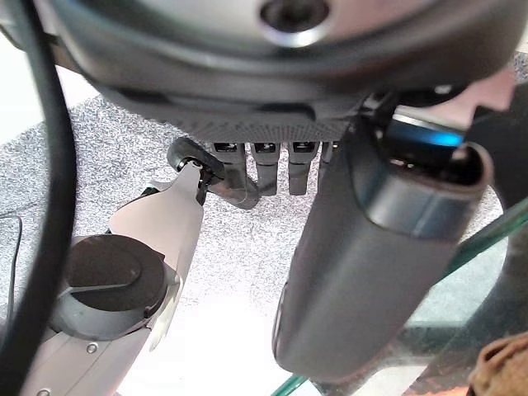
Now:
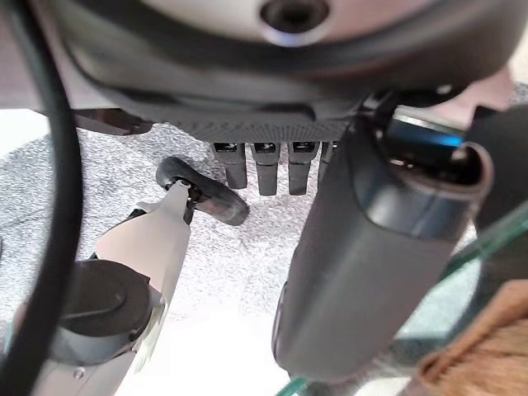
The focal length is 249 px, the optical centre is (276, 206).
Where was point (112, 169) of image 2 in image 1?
[123, 150]
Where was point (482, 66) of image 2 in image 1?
on the gripper
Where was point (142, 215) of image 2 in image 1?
[155, 194]
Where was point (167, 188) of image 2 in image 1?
[179, 169]
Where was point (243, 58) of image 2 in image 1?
moved
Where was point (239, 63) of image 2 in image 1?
moved
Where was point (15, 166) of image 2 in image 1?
[26, 147]
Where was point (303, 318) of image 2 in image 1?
on the gripper
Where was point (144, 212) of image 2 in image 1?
[157, 190]
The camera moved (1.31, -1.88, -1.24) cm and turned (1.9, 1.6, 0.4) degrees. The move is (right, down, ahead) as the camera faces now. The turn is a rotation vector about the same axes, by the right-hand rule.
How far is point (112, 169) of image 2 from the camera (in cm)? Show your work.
Same point in image 1: (123, 150)
Lens distortion: small
Without the rotation = (123, 150) rotated by (-1.9, -1.6, -0.4) degrees = (114, 159)
Shift in y = 159 - 169 = -10 px
Pixels from centre = 159 - 206 = -47 px
Depth = (focal length * move down - pixels from centre * move ahead) / shift = (249 * (-1.88) - (-47) * (-1.24)) / (-10) = (-468.12 - 58.28) / (-10) = -526.4 / (-10) = 52.6 cm
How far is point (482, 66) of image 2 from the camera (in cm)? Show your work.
Same point in image 1: it moves with the camera, so can't triangulate
Estimated depth ~ 4.5 cm
